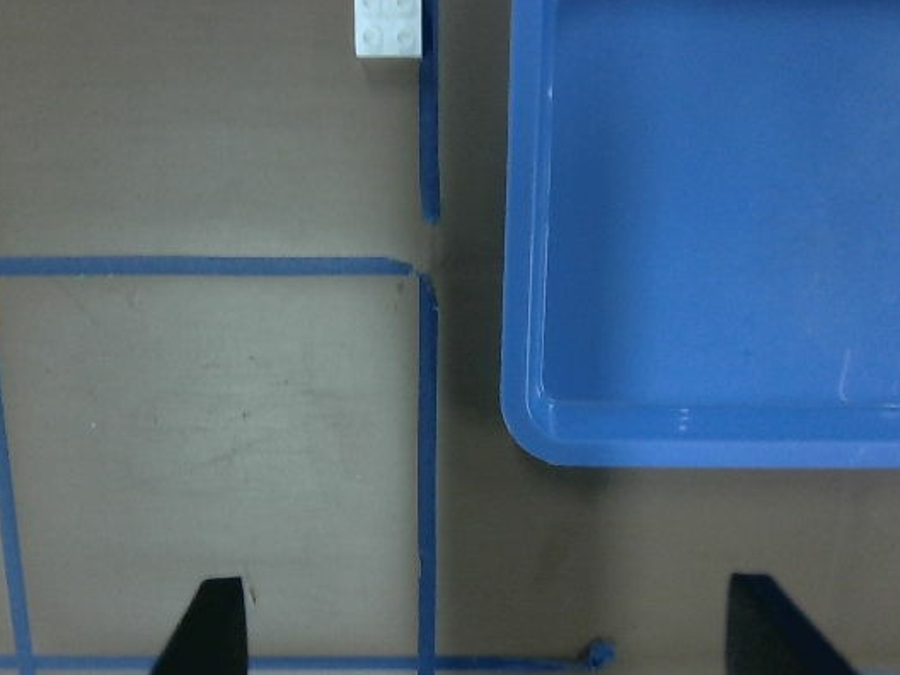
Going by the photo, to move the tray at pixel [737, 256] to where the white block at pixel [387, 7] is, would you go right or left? left
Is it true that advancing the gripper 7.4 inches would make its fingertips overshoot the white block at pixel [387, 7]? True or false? False
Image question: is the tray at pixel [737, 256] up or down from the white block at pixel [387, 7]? down
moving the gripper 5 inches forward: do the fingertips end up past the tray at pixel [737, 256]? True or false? False
